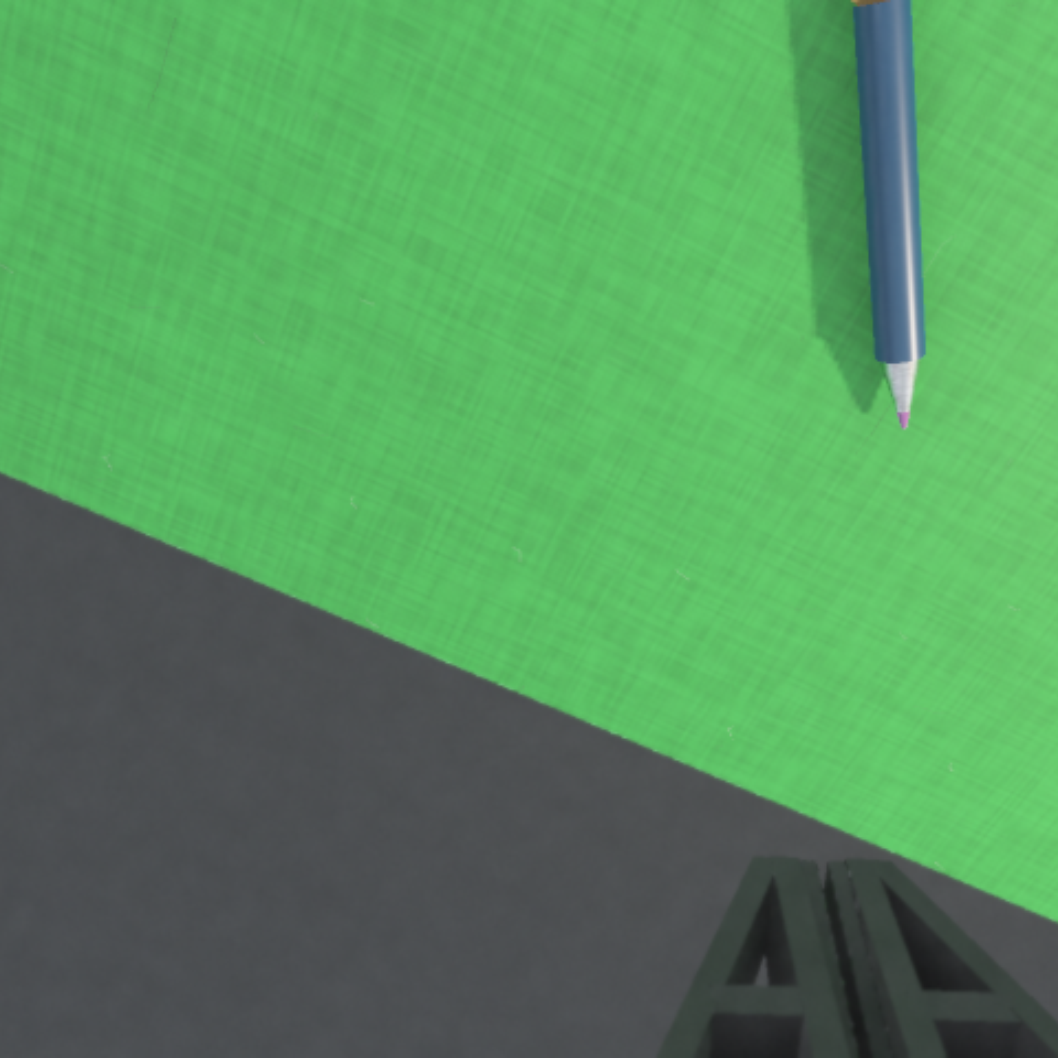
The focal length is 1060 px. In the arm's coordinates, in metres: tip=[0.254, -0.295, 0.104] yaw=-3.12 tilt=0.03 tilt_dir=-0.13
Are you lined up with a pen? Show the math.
Pen: pixel (891, 190)
Where the gripper would land: (723, 352)
Gap right in the image ≈ 0.032 m
Gap up in the image ≈ 0.037 m
Image right, in the arm's axes = (cos(yaw), sin(yaw)) = (cos(-3.12), sin(-3.12)) = (-1.000, -0.022)
Image up, in the arm's axes = (-sin(yaw), cos(yaw)) = (0.022, -1.000)
Move = gap right × image right + gap up × image up = 0.032 × (-1.000, -0.022) + 0.037 × (0.022, -1.000) = (-0.031, -0.038) m
Target = tip + move = (0.254, -0.295) + (-0.031, -0.038) = (0.223, -0.333) m
Distance to move = √((-0.031)² + (-0.038)²) = 0.049 m
Lined up (within 0.02 m)? 0.049 ≥ 0.02, so no
